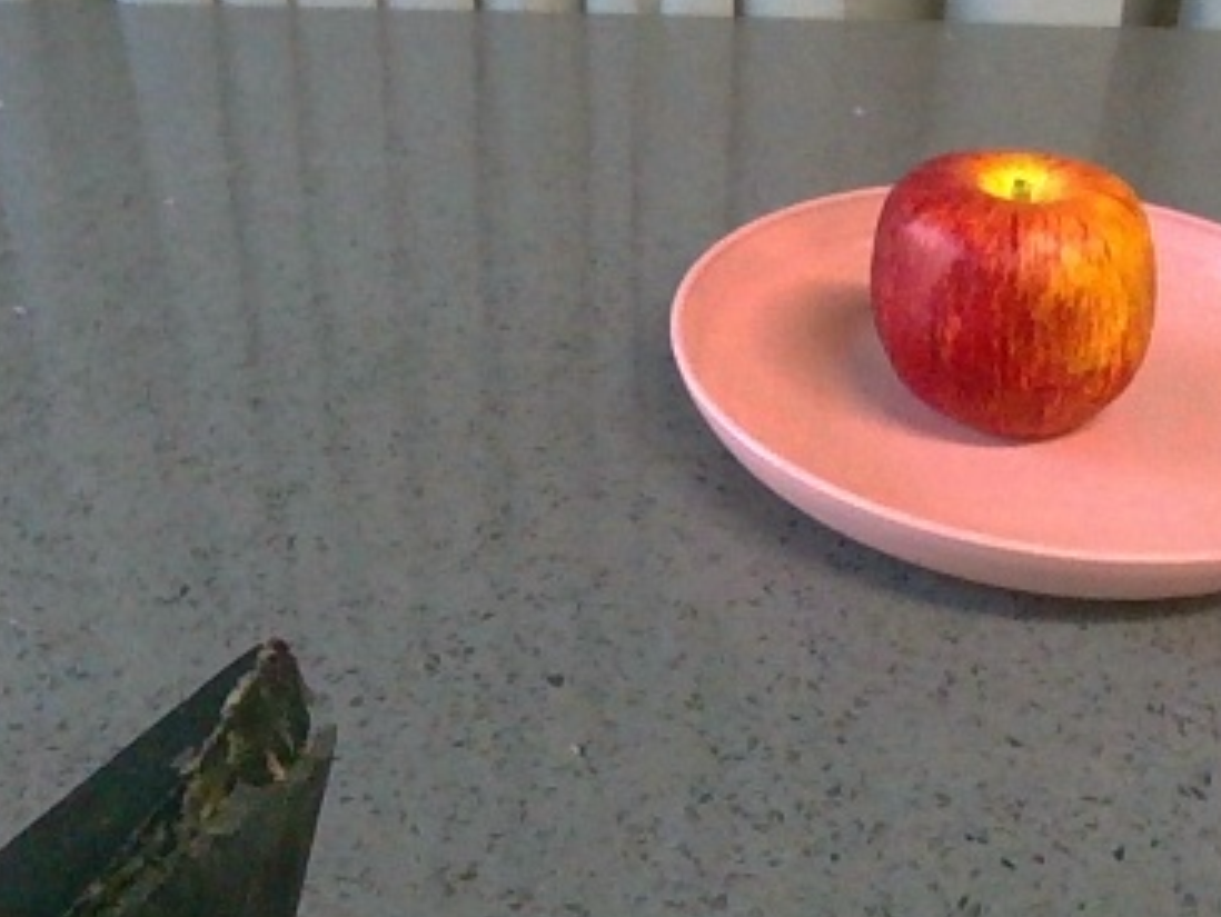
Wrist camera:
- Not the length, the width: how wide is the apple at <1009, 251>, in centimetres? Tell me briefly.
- Width-wise, the apple at <1009, 251> comes in at 7cm.
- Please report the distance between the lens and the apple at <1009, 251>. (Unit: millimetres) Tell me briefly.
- Along the camera's viewing axis, the apple at <1009, 251> is 310mm out.
